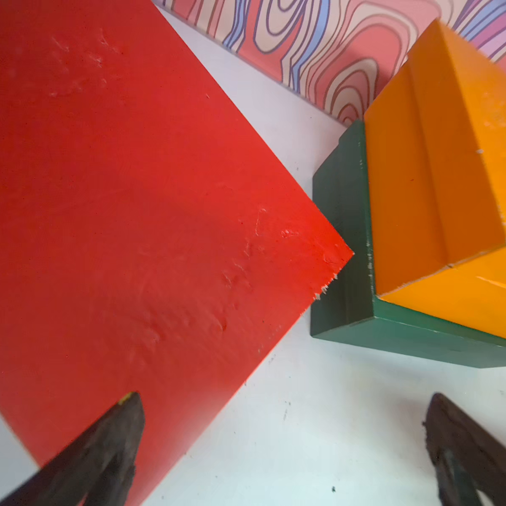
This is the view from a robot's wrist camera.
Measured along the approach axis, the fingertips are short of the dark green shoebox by 16.1 centimetres.
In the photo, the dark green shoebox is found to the right of the gripper.
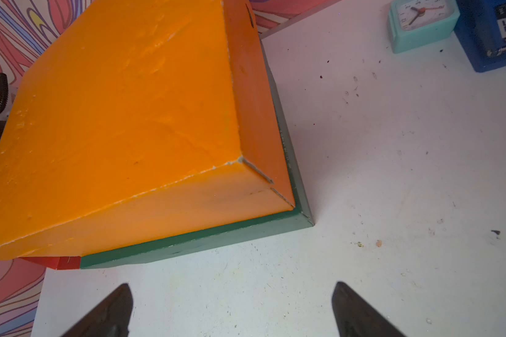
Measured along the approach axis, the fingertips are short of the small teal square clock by 27.0 centimetres.
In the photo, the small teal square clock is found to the right of the gripper.
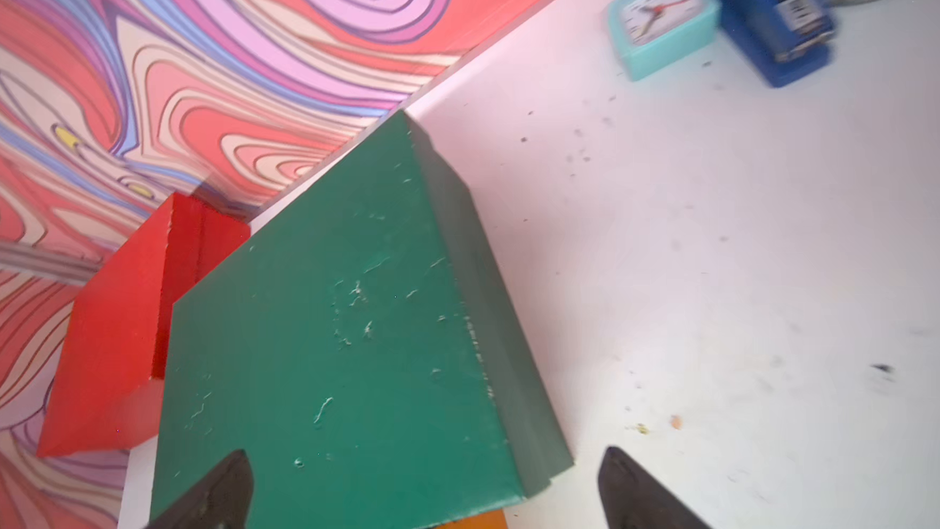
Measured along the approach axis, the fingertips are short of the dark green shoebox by 11.9 centimetres.
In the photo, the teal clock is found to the right of the gripper.
